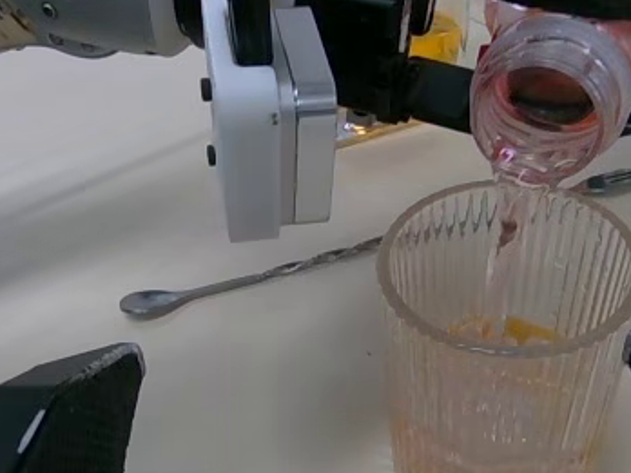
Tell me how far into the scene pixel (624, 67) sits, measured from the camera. 19.0 centimeters.
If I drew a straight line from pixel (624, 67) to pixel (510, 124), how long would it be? roughly 3.2 centimeters
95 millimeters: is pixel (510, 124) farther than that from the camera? yes
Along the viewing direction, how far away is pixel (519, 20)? Somewhere near 20.0 centimeters.
